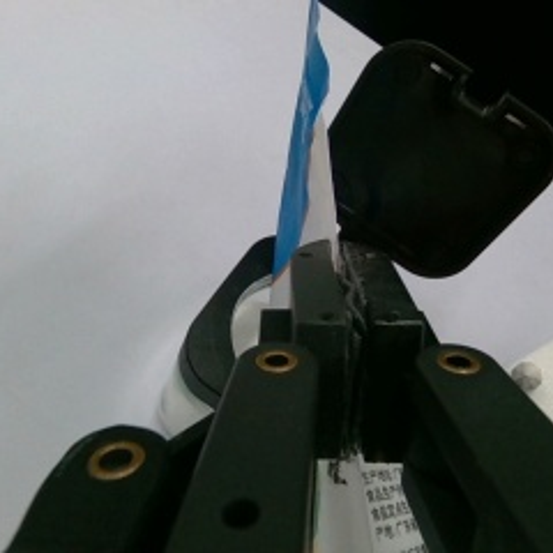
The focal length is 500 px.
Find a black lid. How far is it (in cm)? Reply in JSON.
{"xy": [445, 162], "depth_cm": 17.3}
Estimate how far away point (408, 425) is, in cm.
8.2
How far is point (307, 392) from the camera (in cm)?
6.8
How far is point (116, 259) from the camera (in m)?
0.26
